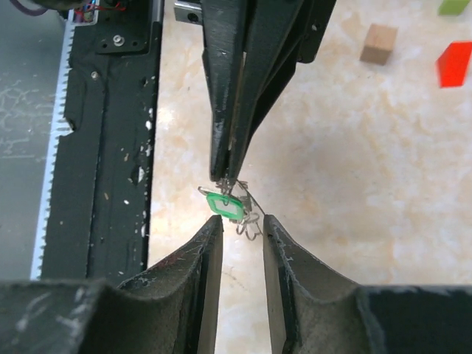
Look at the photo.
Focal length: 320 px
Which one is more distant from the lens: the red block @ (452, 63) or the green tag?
red block
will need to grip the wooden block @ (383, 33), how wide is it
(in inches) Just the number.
1.2
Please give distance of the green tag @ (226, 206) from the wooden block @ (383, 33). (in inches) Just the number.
11.9
